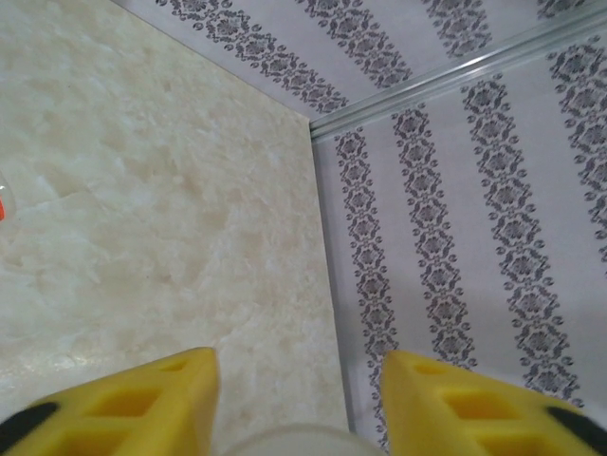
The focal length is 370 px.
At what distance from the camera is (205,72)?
57.2cm

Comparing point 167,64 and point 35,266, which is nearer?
point 35,266

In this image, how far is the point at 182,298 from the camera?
45.3 cm

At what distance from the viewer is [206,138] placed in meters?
0.545

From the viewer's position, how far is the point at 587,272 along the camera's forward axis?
1.808 feet

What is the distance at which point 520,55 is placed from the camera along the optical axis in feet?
2.030

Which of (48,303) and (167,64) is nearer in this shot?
(48,303)

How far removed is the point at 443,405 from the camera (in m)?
0.065

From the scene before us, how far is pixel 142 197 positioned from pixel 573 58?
26.64 inches

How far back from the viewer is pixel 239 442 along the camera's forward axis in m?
0.476

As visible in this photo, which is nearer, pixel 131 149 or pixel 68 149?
pixel 68 149

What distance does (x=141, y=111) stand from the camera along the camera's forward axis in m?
0.460

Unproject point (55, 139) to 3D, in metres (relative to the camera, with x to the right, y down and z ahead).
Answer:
(-0.240, -0.091, 0.367)

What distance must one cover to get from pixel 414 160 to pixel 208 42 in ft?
1.384

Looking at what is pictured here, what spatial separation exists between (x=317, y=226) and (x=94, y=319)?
0.469 m

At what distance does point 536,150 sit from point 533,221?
117 millimetres

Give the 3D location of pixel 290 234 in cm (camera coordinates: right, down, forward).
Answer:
(-1.2, 0.5, 67.4)
